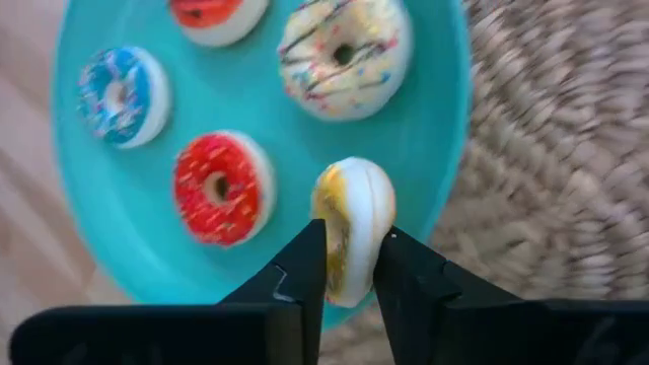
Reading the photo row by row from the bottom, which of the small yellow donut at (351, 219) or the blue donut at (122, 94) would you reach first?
The small yellow donut.

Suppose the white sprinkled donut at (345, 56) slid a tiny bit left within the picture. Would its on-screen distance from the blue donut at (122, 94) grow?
No.

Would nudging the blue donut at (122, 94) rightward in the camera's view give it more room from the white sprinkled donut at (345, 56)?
No.

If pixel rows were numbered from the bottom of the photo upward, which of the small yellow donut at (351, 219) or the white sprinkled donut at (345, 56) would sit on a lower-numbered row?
The small yellow donut.

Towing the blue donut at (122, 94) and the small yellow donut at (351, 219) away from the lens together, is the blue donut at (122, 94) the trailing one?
No.

